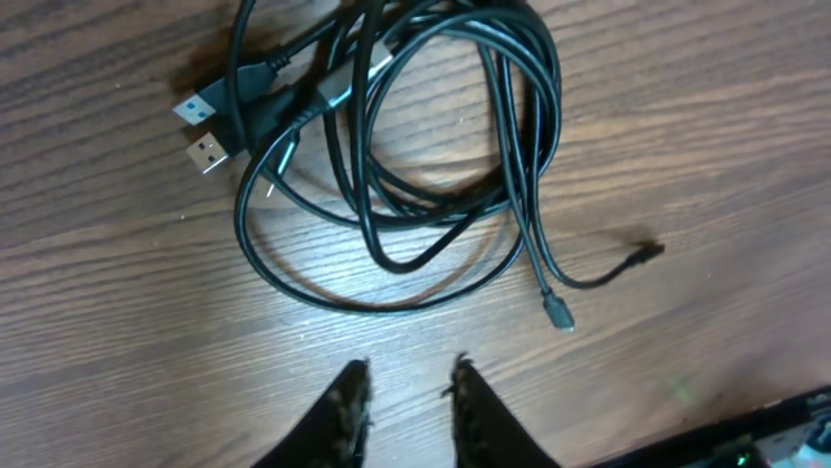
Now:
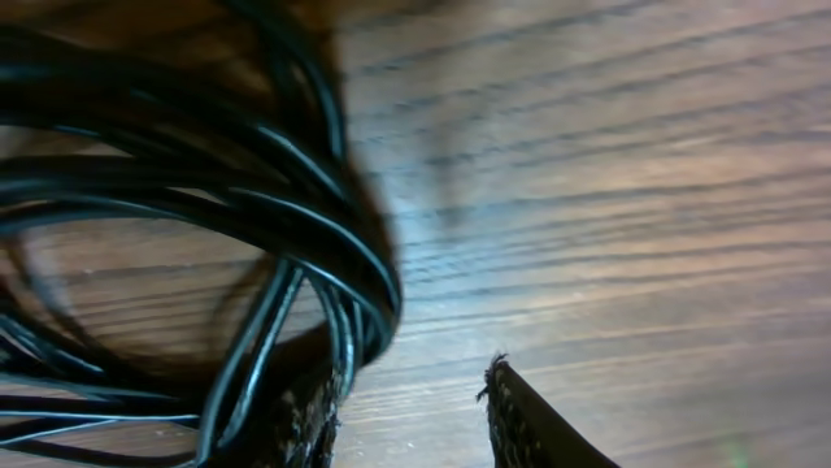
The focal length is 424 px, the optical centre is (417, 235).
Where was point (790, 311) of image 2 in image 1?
[655, 211]
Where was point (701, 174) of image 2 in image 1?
[592, 133]
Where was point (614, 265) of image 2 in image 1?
[562, 187]
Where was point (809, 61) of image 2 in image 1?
[621, 80]
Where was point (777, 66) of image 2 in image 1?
[610, 83]
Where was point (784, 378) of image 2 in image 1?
[669, 263]
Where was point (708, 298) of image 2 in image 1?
[612, 205]
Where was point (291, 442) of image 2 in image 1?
on the gripper
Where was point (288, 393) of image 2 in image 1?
on the gripper
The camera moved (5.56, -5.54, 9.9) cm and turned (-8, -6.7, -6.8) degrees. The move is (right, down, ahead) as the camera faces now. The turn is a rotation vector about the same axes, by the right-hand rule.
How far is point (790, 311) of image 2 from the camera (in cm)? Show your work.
Match in image 1: (655, 211)
Lens distortion: small
Corrected for the turn = (655, 211) rotated by (8, 6.7, 6.8) degrees = (734, 181)
Disparity in y = 181 - 311 = -130 px
Pixels from centre = 181 - 235 = -54 px
Depth = (focal length · move down - pixels from centre · move ahead) / disparity = (424 · (-5.54) - (-54) · 9.9) / (-130) = (-2348.96 - (-534.6)) / (-130) = -1814.36 / (-130) = 14.0 cm
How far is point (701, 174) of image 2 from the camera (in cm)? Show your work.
Match in image 1: (592, 133)
Lens distortion: small
Corrected for the turn = (592, 133) rotated by (8, 6.7, 6.8) degrees = (679, 87)
Disparity in y = 87 - 174 = -87 px
Pixels from centre = 87 - 235 = -148 px
Depth = (focal length · move down - pixels from centre · move ahead) / disparity = (424 · (-5.54) - (-148) · 9.9) / (-87) = (-2348.96 - (-1465.2)) / (-87) = -883.76 / (-87) = 10.2 cm
